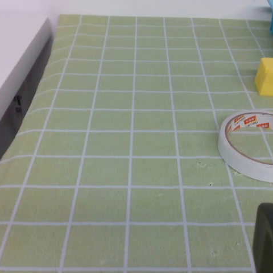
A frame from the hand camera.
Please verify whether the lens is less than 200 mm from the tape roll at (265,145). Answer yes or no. no
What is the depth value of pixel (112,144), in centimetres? about 38.0 cm
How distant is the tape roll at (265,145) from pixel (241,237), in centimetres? about 12.9 cm
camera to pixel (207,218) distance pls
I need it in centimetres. about 30.2 cm
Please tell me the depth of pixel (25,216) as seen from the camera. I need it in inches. about 12.1 in
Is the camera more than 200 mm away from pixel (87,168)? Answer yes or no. yes
